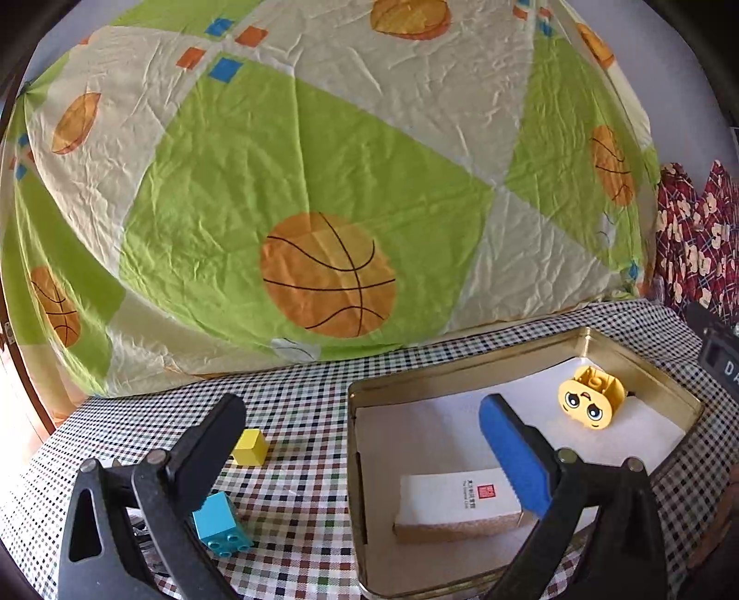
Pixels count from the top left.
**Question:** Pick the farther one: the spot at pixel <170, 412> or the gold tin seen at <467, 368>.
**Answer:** the spot at pixel <170, 412>

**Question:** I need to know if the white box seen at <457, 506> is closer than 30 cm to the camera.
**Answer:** yes

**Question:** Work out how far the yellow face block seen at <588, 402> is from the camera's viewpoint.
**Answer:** around 17.2 cm

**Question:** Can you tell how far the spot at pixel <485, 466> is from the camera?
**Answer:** around 18.3 cm

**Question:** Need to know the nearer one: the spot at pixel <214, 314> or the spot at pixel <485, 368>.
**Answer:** the spot at pixel <485, 368>

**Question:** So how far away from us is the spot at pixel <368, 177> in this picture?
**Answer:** around 29.5 cm

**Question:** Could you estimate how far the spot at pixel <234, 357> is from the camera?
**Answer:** around 37.9 cm

